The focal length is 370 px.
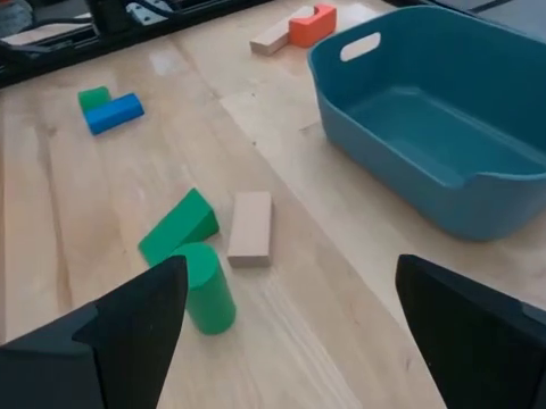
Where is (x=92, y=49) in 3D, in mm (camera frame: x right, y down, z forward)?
(-251, -216, 495)

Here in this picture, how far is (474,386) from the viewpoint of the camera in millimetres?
76

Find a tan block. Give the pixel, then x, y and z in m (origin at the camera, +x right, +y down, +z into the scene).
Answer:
(249, 228), at (-0.017, 0.018, 0.268)

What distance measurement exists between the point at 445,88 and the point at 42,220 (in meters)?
0.385

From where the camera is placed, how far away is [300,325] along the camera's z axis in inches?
9.11

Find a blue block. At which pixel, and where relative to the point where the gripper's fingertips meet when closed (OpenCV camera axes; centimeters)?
[115, 114], offset (-17.2, -11.5, 27.1)

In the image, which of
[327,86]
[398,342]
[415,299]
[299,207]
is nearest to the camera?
[415,299]

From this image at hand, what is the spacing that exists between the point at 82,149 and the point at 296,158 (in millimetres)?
222

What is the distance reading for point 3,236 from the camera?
30.0 centimetres

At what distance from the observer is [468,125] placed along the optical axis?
0.335 meters

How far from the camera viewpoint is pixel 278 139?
35.1 cm

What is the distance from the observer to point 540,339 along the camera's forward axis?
0.202 ft

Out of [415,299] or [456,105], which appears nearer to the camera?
[415,299]

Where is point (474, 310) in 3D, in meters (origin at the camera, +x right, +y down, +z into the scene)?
(0.040, 0.021, 0.075)

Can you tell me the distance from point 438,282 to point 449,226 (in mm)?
185

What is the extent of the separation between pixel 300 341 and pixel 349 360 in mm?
30

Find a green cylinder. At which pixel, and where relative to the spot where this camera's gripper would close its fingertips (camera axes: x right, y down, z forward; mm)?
(208, 290), offset (-40, 27, 87)

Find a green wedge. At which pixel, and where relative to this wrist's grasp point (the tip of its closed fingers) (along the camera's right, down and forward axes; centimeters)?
(176, 228), offset (-7.7, -0.1, 16.3)

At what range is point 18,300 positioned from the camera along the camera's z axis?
0.259 m

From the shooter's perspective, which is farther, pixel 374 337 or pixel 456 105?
pixel 456 105

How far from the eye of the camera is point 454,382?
8.2cm
